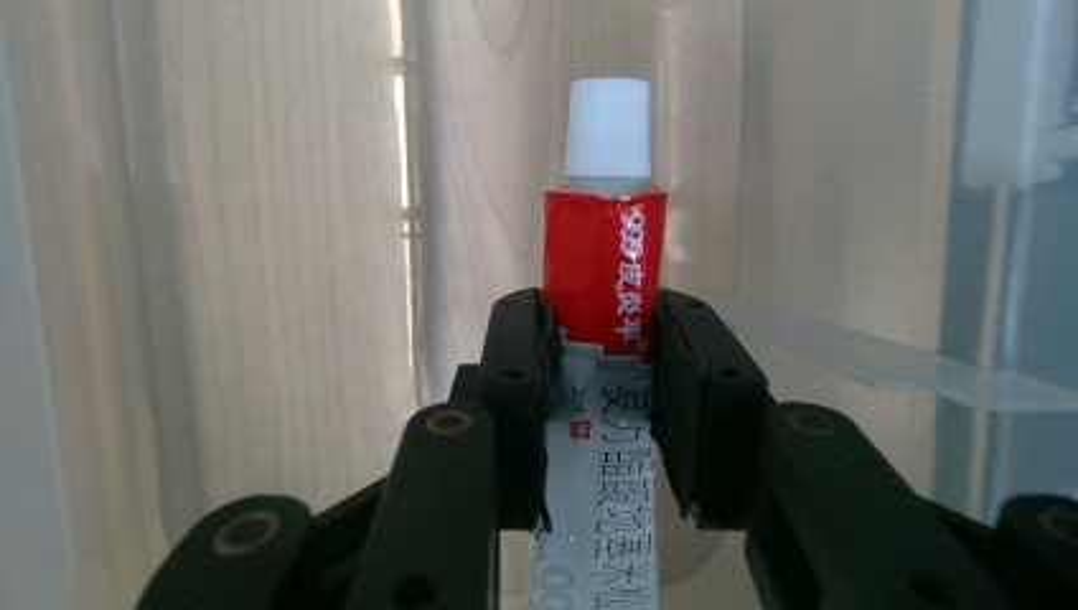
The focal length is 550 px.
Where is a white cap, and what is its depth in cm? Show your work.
Location: (608, 141)
Edge pixels: (607, 80), (607, 176)
Size in pixels = 176 - 80 = 96 px
Physical size ~ 1.6 cm
Distance from the camera = focal length * physical size / size in pixels = 550 * 1.6 / 96 = 9.2 cm
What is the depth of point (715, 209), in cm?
17.3
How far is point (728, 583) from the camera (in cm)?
17.7
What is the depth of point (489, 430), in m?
0.071
